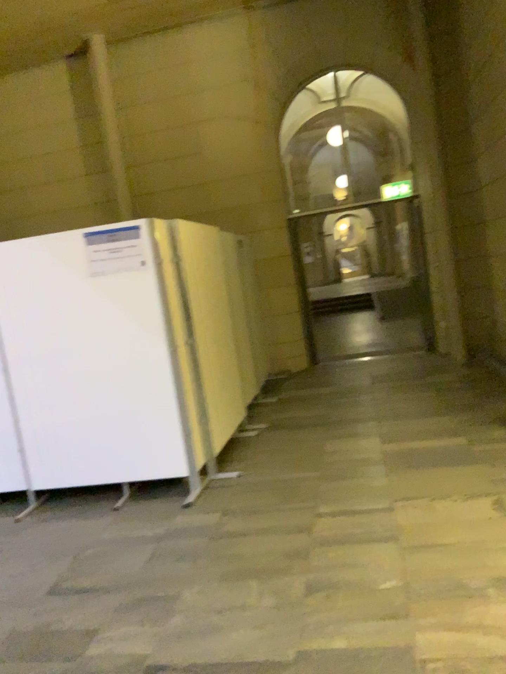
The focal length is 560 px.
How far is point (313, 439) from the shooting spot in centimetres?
468

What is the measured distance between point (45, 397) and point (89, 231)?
124 cm

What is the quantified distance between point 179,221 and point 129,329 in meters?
1.01

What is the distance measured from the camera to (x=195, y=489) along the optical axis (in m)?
3.87

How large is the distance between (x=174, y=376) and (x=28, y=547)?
1.38 m

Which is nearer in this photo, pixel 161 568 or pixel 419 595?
pixel 419 595

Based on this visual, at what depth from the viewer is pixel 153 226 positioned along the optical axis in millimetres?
3877

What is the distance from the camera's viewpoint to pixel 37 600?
282 cm

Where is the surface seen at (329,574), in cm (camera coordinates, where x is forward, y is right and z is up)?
(265, 37, -115)

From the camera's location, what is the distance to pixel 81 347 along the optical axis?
394cm

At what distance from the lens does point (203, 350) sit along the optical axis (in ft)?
14.3

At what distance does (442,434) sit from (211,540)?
6.78 ft

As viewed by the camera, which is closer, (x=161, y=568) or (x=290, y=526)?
(x=161, y=568)

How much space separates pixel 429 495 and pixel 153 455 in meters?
1.86

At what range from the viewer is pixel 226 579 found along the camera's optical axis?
9.04ft

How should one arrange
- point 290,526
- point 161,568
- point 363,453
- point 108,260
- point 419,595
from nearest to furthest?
point 419,595 → point 161,568 → point 290,526 → point 108,260 → point 363,453

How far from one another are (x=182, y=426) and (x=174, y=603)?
4.71 feet

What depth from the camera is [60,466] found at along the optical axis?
409cm

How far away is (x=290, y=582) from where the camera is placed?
8.67 ft

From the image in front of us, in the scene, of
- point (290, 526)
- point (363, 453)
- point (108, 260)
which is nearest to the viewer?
point (290, 526)

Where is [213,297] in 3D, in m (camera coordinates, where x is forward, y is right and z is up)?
(4.72, -0.32, 0.27)

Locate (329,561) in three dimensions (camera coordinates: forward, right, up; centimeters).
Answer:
(277, 38, -114)
